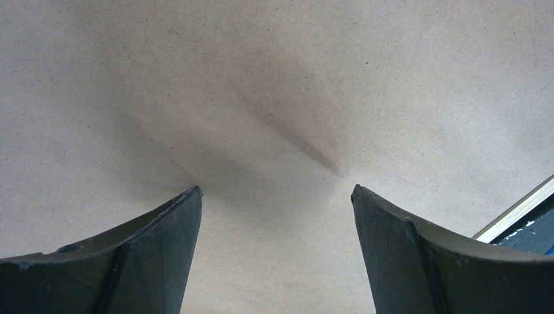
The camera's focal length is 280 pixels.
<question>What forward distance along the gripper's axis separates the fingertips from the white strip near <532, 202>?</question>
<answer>About 0.029 meters.</answer>
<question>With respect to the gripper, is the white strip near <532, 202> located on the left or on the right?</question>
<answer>Going by the photo, right.</answer>
